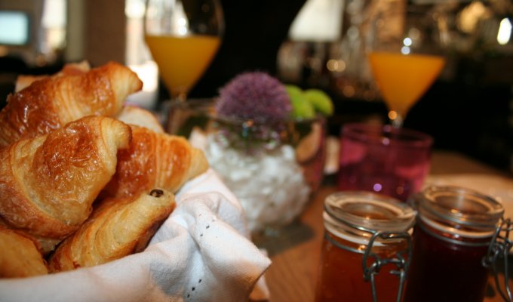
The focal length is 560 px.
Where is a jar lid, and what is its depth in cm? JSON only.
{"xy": [368, 212], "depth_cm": 37.5}
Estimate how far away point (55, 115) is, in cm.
35.1
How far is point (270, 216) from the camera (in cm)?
45.4
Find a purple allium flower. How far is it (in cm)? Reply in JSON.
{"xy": [254, 98], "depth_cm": 44.4}
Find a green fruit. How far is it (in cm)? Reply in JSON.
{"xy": [299, 103], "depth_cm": 47.9}
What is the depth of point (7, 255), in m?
0.28
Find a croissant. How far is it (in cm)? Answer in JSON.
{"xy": [115, 231], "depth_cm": 31.3}
